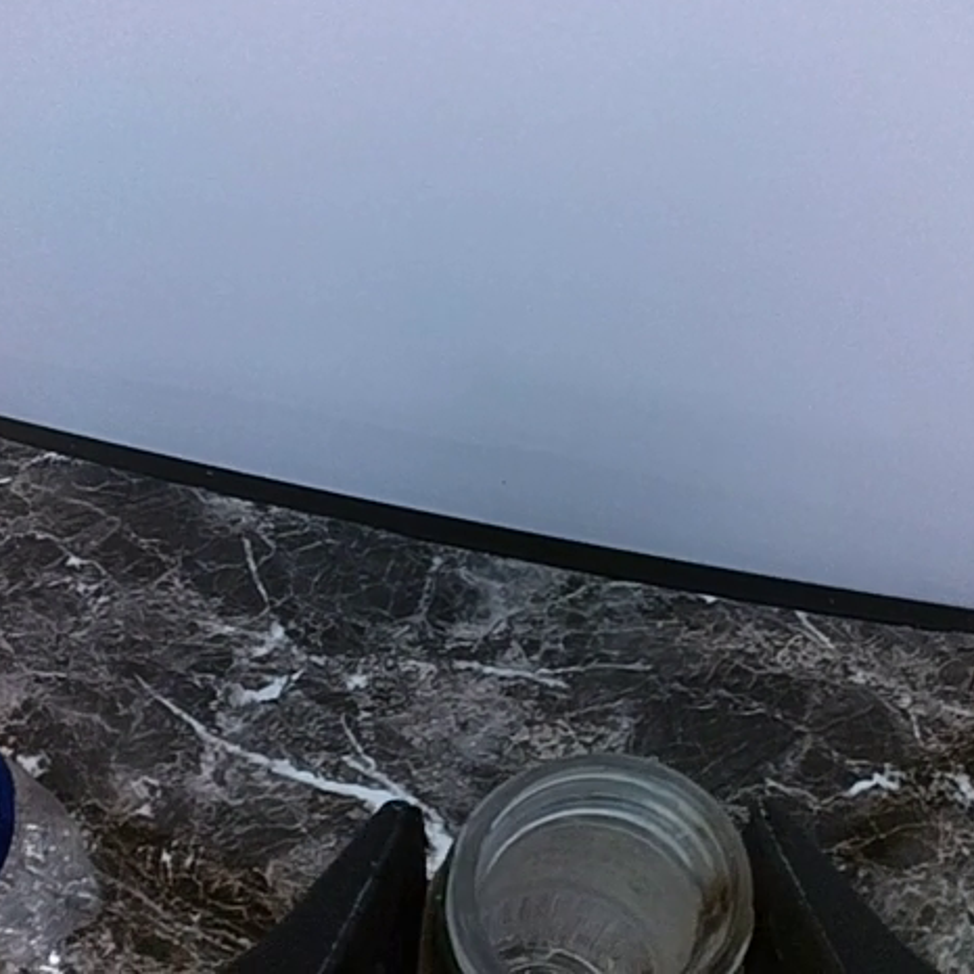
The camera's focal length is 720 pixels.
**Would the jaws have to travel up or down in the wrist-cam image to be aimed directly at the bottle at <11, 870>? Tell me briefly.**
Shift down, then it points at the bottle at <11, 870>.

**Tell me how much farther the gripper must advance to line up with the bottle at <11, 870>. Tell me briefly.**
Looks like 0.011 m.

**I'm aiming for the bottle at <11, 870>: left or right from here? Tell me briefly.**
That's left.

